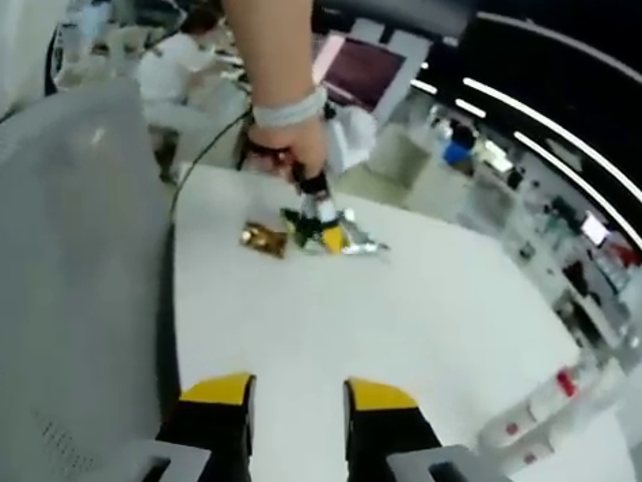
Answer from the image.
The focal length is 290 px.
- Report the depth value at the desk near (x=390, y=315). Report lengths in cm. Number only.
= 37.6
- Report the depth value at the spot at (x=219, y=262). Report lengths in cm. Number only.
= 31.8
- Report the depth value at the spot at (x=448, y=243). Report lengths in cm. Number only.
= 73.1
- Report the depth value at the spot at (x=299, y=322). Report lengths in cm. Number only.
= 30.1
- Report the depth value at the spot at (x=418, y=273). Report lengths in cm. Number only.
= 51.4
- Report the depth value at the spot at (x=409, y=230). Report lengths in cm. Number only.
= 66.2
